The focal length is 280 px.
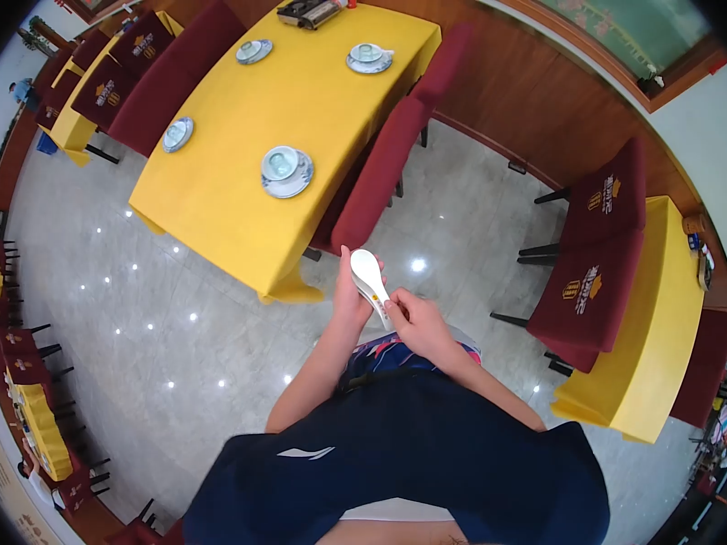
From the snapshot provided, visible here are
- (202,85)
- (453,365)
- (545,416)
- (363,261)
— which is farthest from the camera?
(545,416)

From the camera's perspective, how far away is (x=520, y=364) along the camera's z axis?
146.7cm

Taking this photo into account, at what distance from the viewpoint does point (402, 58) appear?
2.654ft

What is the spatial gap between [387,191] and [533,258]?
1.349 meters

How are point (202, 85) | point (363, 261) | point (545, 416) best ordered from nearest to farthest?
point (363, 261)
point (202, 85)
point (545, 416)

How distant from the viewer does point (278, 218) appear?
0.807 metres

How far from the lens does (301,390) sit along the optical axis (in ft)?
1.354

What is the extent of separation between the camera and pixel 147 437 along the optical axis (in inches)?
57.62

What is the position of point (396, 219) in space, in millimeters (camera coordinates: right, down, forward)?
(187, -299, 1562)

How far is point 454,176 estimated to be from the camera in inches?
59.93

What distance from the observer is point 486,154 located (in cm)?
150.6

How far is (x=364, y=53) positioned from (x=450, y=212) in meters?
1.024

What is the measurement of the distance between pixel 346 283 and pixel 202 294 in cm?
148.0

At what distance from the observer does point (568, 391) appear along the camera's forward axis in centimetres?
105.1

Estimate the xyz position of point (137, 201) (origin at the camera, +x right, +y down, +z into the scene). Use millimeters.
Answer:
(-933, -300, 845)

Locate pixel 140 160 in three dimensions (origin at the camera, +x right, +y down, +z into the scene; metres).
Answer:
(-1.815, -0.928, 1.589)

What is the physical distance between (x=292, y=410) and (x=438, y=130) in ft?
5.624

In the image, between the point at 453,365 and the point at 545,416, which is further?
the point at 545,416

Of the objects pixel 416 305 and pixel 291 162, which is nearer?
pixel 416 305

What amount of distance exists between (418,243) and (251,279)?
1.025m

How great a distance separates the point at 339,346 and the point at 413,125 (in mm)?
526

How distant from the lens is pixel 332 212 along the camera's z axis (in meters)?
1.002

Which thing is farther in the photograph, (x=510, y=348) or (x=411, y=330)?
(x=510, y=348)
